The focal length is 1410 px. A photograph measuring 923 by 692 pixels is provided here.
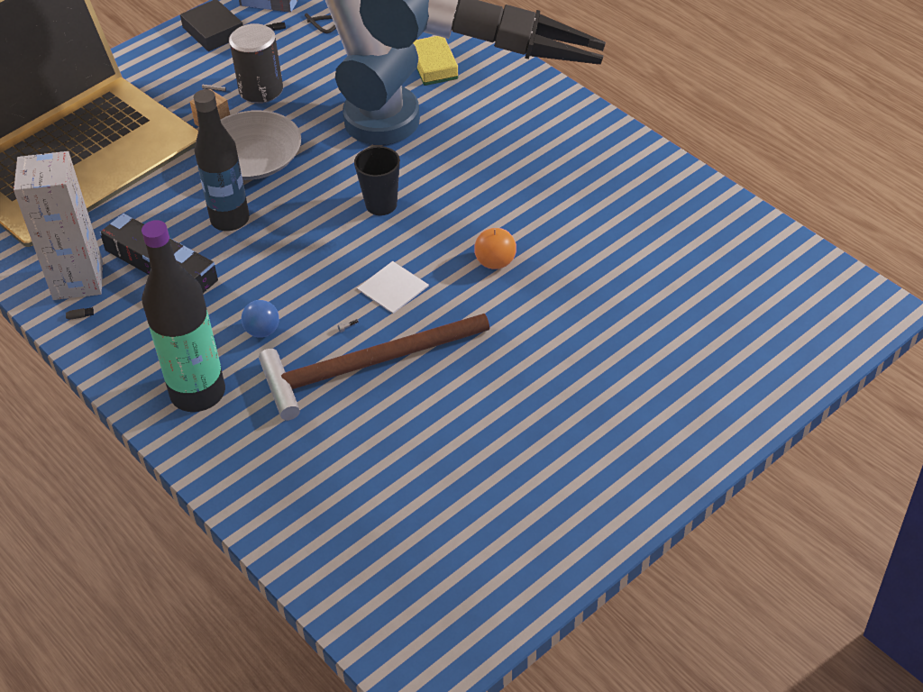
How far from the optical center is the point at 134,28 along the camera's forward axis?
144.20 inches

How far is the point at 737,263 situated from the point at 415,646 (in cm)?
76.6

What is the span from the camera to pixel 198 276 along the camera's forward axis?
200.6cm

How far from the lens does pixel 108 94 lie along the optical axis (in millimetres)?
2331

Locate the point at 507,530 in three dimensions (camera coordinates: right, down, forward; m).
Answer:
(0.057, 0.228, 1.744)

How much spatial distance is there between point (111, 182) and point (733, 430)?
1029 millimetres

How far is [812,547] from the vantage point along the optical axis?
2.535 metres

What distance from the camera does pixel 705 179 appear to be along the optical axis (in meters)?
2.163

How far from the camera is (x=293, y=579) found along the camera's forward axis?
1.706 m

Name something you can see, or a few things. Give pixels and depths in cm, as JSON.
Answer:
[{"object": "box", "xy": [59, 224], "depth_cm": 193.1}, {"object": "ball", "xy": [260, 318], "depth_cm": 193.5}]

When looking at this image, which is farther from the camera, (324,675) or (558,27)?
(324,675)

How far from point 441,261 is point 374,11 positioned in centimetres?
37.1

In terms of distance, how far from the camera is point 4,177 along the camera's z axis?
220.0cm

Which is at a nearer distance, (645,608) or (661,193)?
(661,193)

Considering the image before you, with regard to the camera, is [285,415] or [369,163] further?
[369,163]

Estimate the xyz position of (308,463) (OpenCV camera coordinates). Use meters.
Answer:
(-0.198, 0.152, 1.823)

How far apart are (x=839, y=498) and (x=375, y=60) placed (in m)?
1.189

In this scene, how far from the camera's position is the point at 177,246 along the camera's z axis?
204.5 centimetres
